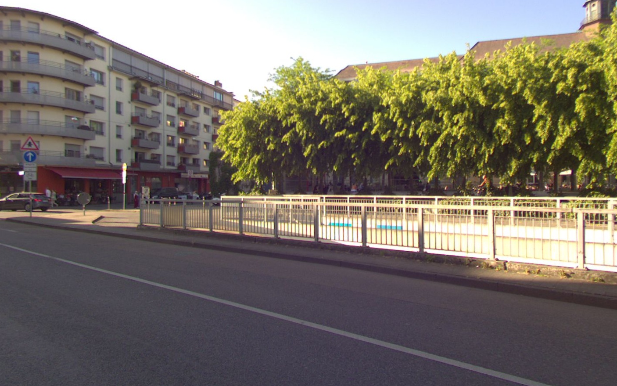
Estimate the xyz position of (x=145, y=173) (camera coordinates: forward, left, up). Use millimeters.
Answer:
(56097, 20886, 2490)

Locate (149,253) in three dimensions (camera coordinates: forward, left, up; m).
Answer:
(10.81, 3.90, -1.44)

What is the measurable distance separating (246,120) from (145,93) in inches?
1485

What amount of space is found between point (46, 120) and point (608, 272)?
47054 millimetres

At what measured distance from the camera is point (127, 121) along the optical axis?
53.6 meters

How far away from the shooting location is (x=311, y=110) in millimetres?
24255

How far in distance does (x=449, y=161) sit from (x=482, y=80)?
13.1 ft

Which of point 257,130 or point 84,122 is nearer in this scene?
point 257,130

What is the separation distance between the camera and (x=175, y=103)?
63.4 m

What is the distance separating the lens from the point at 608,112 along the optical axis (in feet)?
52.1

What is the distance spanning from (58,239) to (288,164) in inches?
508

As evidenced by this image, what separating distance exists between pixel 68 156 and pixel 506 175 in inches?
1707

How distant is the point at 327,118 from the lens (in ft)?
74.9

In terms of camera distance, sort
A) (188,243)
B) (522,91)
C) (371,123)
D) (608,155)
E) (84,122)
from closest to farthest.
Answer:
(188,243)
(608,155)
(522,91)
(371,123)
(84,122)

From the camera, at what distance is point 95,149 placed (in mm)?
48528

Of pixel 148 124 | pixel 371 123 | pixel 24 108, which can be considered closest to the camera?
pixel 371 123

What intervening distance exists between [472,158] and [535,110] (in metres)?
3.19

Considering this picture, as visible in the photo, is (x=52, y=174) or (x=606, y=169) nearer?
(x=606, y=169)

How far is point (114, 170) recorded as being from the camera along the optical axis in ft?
164

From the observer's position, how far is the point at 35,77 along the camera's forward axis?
42.0 meters

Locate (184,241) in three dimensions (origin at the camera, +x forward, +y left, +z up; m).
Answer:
(12.67, 3.58, -1.34)

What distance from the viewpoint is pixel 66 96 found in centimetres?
4516

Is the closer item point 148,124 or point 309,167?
point 309,167
